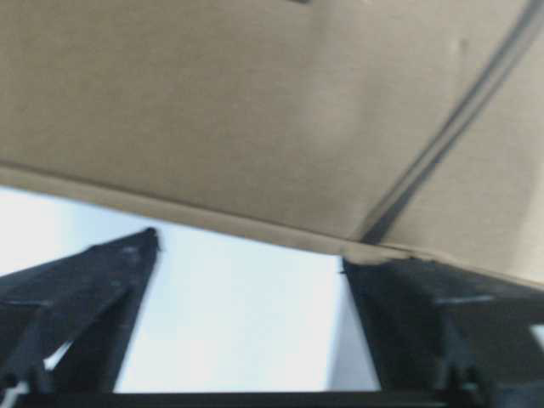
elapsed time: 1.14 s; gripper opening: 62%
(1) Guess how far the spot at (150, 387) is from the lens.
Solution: 289 mm
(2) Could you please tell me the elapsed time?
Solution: The elapsed time is 1.14 s.
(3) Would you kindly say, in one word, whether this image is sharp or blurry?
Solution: Blurry
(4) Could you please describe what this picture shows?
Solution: The picture shows a blurry close-up of a brown, cardboard-like surface with a dark strip running across it, above a pale bluish-white area and two black gripper fingers.
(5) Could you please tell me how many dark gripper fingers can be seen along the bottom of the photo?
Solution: There are two dark gripper fingers along the bottom.
